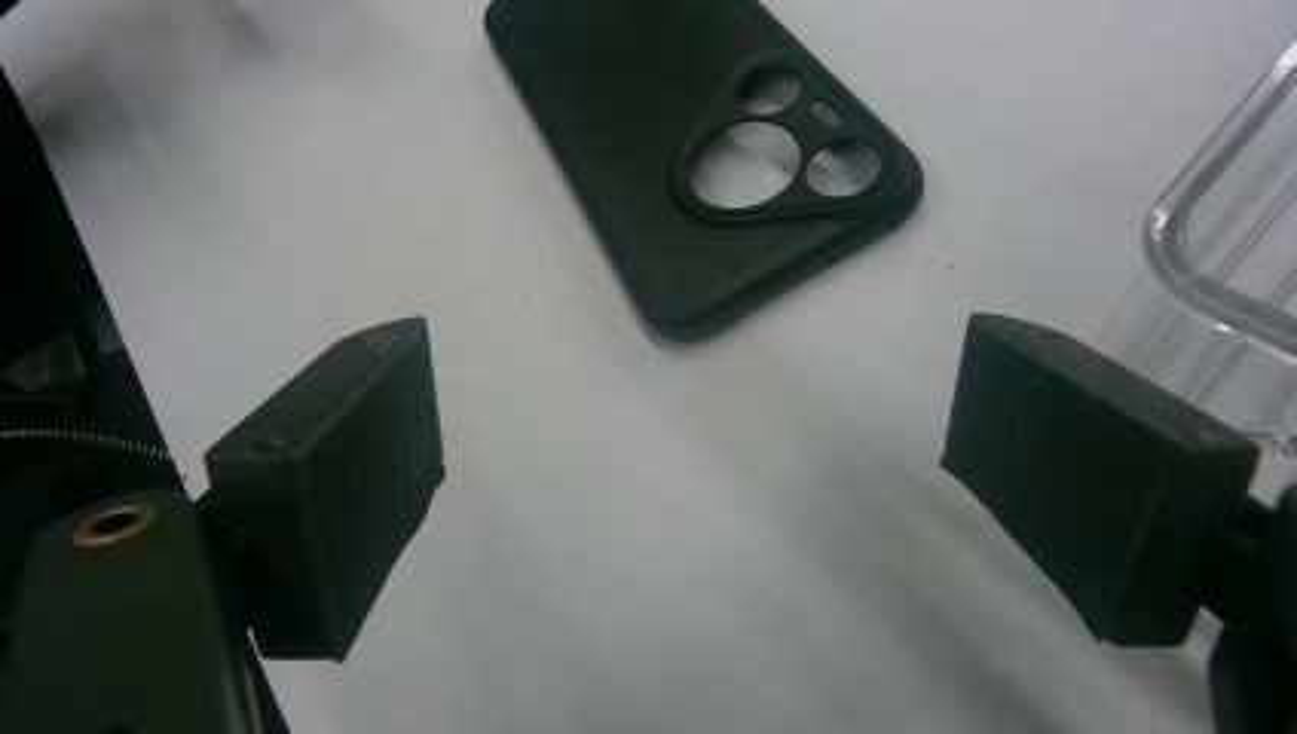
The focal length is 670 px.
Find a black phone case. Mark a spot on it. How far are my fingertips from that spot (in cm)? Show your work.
Where the fingertips would meet: pixel (699, 417), depth ≈ 11.2 cm
Black phone case: pixel (628, 68), depth ≈ 20.0 cm
Forward = object depth - fingertip depth = 20.0 - 11.2 = 8.8 cm
Right of the fingertips ≈ -1.4 cm
Down from the fingertips ≈ -9.9 cm
Straight-line distance = √(forward² + right² + down²) = √(8.8² + (-1.4)² + (-9.9)²) = 13.3 cm
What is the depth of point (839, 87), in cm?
17.3
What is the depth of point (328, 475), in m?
0.072
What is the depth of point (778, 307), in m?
0.162
